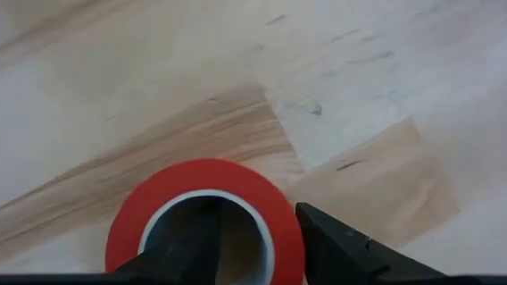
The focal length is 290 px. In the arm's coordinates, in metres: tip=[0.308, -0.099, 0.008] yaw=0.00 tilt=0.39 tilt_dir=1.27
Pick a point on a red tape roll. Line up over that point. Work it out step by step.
Red tape roll: pixel (208, 177)
Going straight down, the gripper lands at: (258, 214)
Gap right in the image ≈ -0.019 m
Gap up in the image ≈ 0.014 m
Image right, in the arm's axes = (cos(yaw), sin(yaw)) = (cos(0.00), sin(0.00)) = (1.000, 0.000)
Image up, in the arm's axes = (-sin(yaw), cos(yaw)) = (0.000, 1.000)
Move = gap right · image right + gap up · image up = -0.019 · (1.000, 0.000) + 0.014 · (0.000, 1.000) = (-0.019, 0.014) m
Goal = tip + move = (0.308, -0.099) + (-0.019, 0.014) = (0.289, -0.085) m
Distance to move = √((-0.019)² + 0.014²) = 0.024 m
Lined up before moving (within 0.02 m)? 0.024 ≥ 0.02, so no
